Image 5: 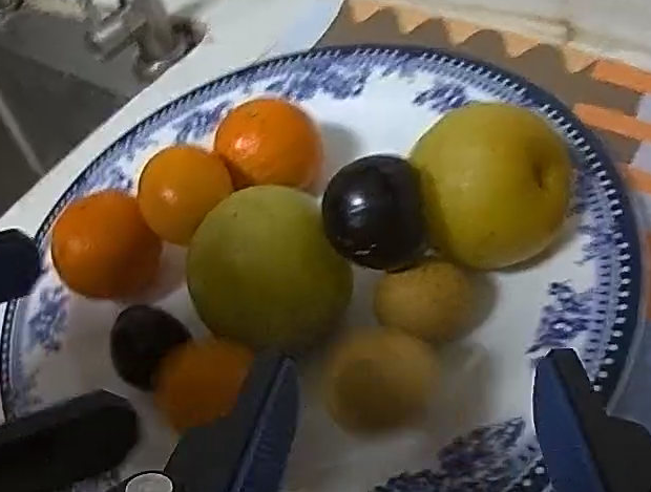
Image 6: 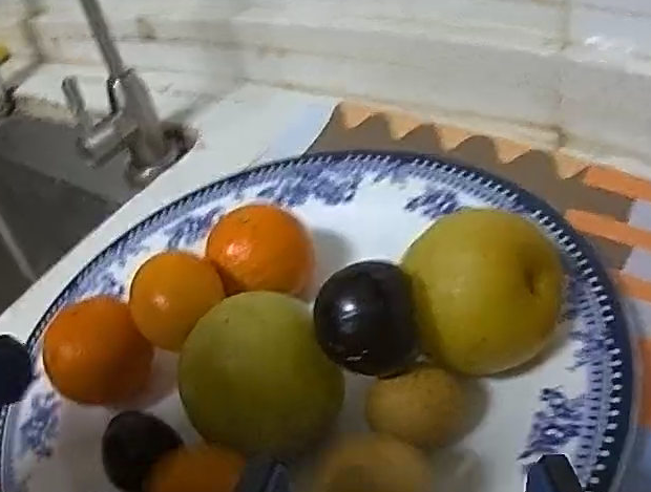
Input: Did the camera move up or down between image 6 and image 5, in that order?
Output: down
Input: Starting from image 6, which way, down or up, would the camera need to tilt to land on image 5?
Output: down
